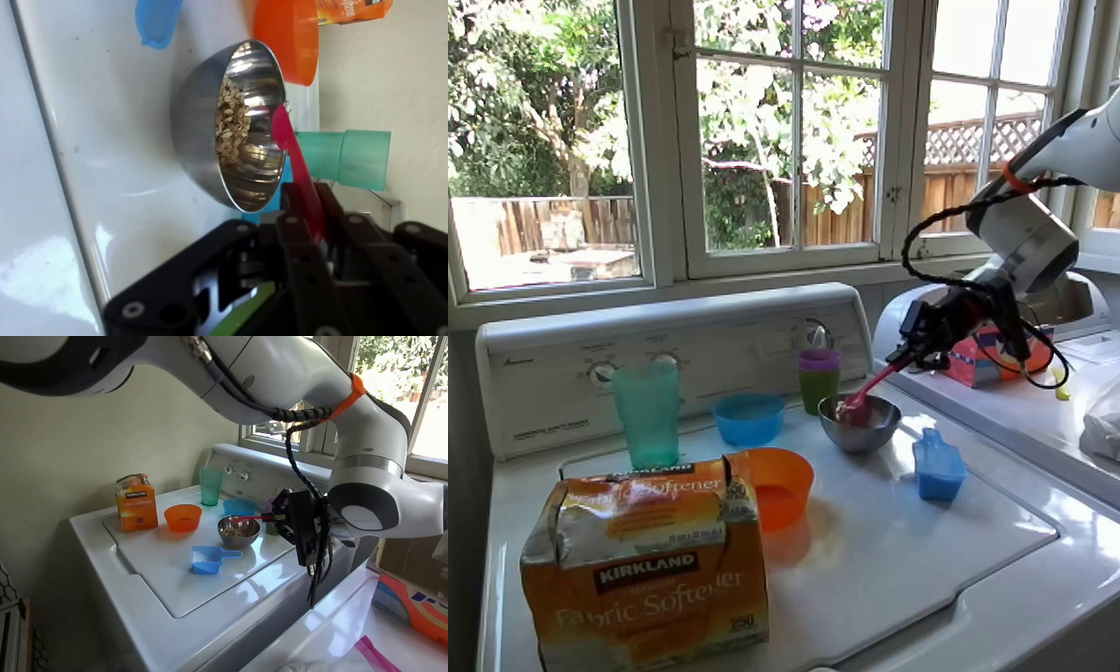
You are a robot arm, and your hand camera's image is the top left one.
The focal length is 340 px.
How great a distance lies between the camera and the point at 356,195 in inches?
25.58

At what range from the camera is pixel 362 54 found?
0.683 metres

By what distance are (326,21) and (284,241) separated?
21.16 inches

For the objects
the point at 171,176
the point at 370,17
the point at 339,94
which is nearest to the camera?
the point at 171,176

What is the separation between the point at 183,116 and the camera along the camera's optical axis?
0.224m

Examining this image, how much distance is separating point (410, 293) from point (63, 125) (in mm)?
171

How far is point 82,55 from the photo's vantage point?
0.187 metres

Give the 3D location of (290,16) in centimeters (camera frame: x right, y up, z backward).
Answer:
(6.7, 15.2, -34.0)

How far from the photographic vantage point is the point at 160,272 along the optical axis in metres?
0.098

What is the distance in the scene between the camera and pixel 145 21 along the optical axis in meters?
0.166

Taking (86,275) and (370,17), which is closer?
(86,275)

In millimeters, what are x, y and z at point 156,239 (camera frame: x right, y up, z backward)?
(-49, -52, -252)

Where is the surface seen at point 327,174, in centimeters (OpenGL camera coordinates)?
(15.0, -1.0, -48.9)

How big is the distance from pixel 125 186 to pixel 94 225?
3.1cm

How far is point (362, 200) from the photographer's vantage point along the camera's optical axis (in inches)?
25.29

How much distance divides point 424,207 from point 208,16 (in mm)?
665

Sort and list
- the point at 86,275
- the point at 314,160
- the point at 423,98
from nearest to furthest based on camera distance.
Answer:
the point at 86,275
the point at 314,160
the point at 423,98

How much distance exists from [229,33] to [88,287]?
245 mm

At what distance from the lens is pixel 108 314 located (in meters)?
0.082

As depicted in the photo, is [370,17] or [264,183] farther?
[370,17]

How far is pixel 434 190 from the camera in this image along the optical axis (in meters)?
0.706

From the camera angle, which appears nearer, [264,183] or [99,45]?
[99,45]

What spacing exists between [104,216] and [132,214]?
23mm
